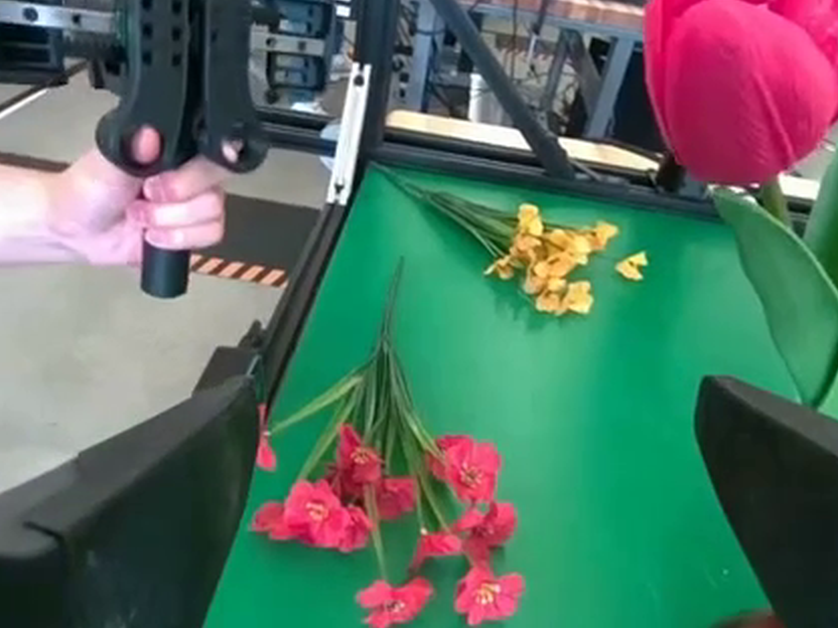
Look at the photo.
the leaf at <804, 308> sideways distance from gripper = 88 mm right
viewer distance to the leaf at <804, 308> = 164 mm
